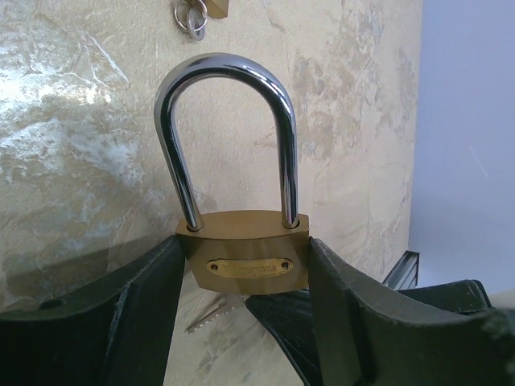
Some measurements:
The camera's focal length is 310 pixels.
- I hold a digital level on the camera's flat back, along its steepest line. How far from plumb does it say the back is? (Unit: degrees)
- 38 deg
